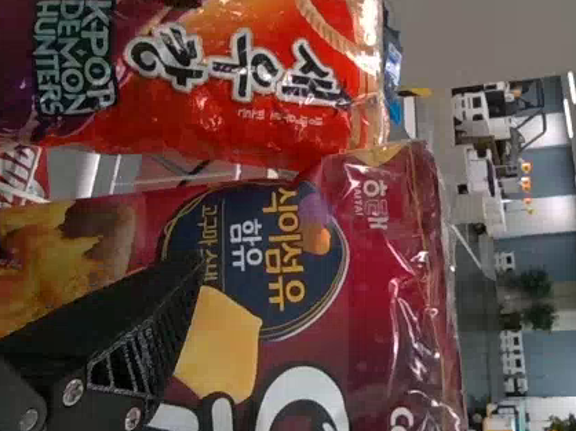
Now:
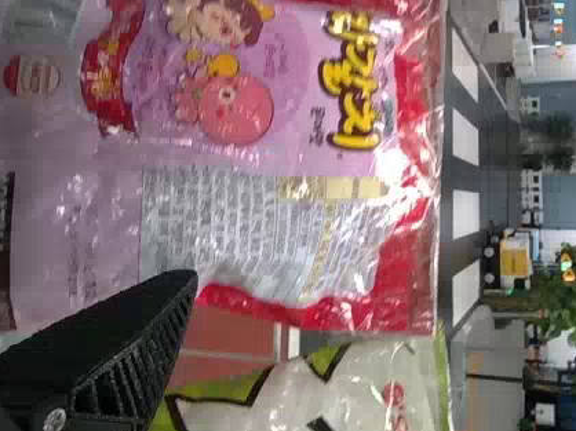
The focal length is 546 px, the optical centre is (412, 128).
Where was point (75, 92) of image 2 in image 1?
out of view
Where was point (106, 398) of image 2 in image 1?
on the gripper
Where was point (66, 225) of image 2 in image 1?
out of view
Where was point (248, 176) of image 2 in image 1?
out of view
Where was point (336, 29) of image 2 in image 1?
out of view
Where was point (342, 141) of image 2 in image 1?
out of view
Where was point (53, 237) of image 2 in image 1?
out of view
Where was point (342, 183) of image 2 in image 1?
out of view
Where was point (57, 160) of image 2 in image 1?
out of view
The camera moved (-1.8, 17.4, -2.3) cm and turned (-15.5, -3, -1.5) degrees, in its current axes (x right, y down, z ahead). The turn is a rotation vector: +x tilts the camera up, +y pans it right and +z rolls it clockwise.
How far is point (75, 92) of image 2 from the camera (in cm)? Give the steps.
Match in image 1: out of view, so can't triangulate
Depth by eye ≈ 16.6 cm
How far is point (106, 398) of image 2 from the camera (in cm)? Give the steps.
Match in image 1: it moves with the camera, so can't triangulate
Depth by eye ≈ 11.0 cm
